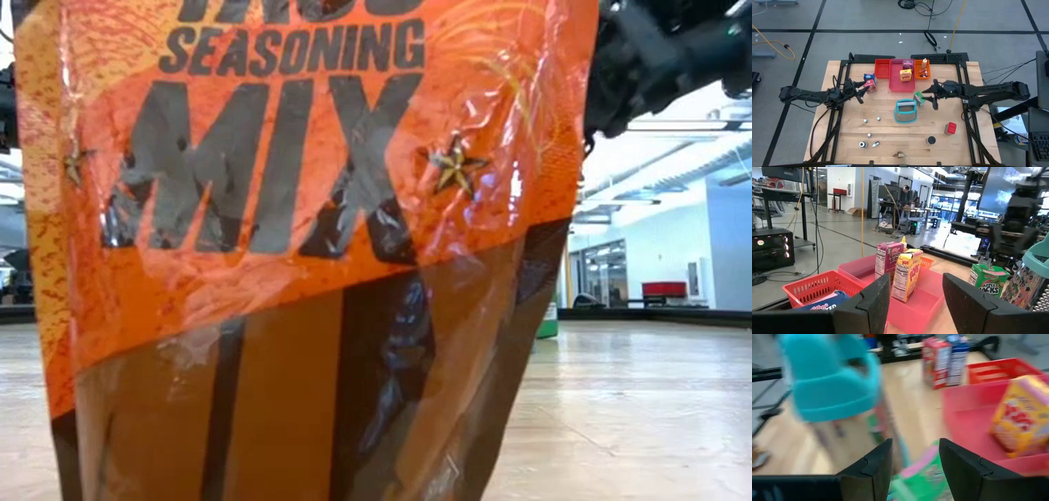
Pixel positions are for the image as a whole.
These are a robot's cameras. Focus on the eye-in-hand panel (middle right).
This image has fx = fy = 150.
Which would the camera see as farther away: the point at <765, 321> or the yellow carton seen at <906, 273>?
the yellow carton seen at <906, 273>

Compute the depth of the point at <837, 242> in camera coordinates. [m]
~3.140 m

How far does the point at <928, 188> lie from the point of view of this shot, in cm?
~520.7 cm

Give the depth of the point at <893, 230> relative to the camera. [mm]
~4529 mm

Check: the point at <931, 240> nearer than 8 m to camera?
yes

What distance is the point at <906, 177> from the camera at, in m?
~5.263 m

